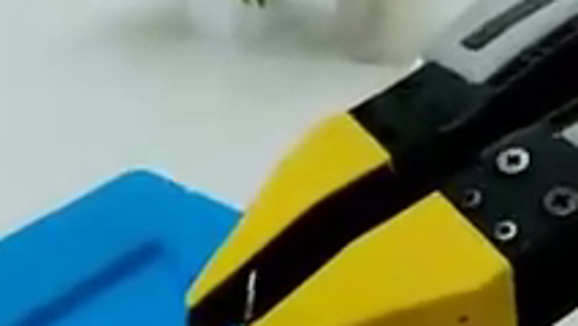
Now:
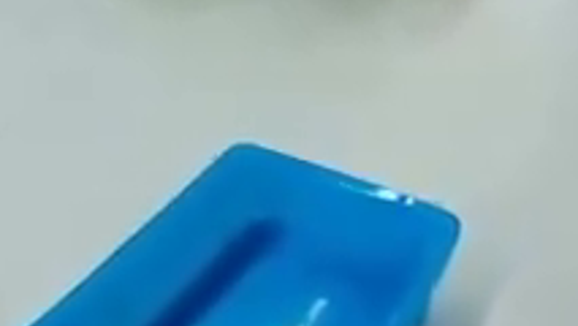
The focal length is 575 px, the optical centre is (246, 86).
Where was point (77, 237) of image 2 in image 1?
[1, 235]
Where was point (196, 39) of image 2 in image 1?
[142, 95]
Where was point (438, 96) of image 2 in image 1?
hidden
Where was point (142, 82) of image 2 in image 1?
[86, 125]
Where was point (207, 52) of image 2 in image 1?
[148, 107]
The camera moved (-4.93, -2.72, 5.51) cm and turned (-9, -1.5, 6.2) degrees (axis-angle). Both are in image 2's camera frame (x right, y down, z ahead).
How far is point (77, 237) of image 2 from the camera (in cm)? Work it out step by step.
Match in image 1: (1, 235)
Lens distortion: too large to triangulate
Depth by eye ≈ 31.7 cm
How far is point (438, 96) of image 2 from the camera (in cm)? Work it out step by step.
Match in image 1: hidden, so can't triangulate
Depth by eye ≈ 41.4 cm
